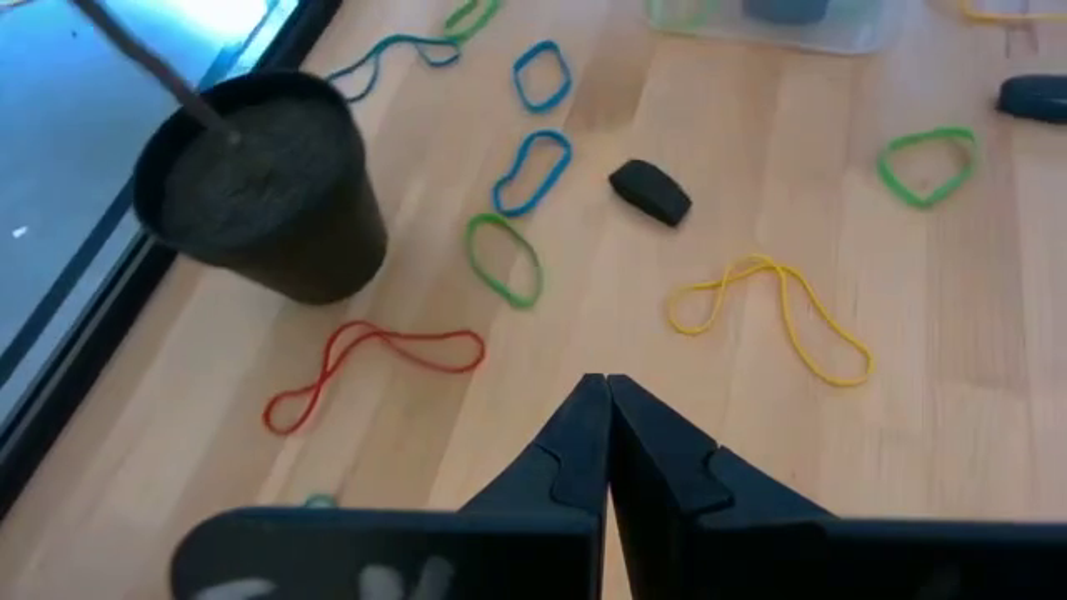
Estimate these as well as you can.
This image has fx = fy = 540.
Q1. How far should the jaws open to grab the small black block at pixel (642, 184), in mm?
A1. 27 millimeters.

Q2. Depth check: which is nearer the camera, the plant pot at pixel (260, 205) or the small black block at pixel (642, 184)?
A2. The plant pot.

Q3. longest dimension the small black block at pixel (642, 184)
(Unit: mm)
A3. 51 millimeters.

